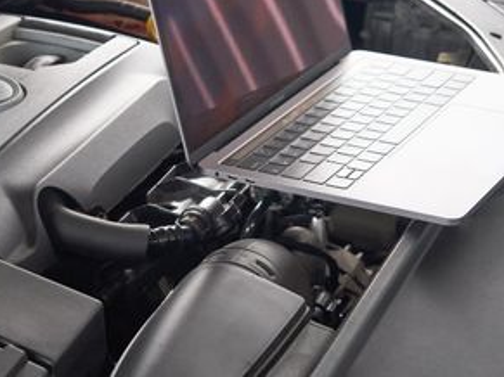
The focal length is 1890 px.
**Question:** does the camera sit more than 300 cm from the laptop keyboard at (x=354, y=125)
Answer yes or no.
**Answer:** no

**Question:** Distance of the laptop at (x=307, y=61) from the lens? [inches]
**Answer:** 60.0 in

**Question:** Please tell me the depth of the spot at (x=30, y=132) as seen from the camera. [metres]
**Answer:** 1.395 m

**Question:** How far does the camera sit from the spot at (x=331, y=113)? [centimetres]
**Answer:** 147.1 cm

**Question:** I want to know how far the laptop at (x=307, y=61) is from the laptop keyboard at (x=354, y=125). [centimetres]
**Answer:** 9.5 cm

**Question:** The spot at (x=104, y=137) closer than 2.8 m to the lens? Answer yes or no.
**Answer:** yes

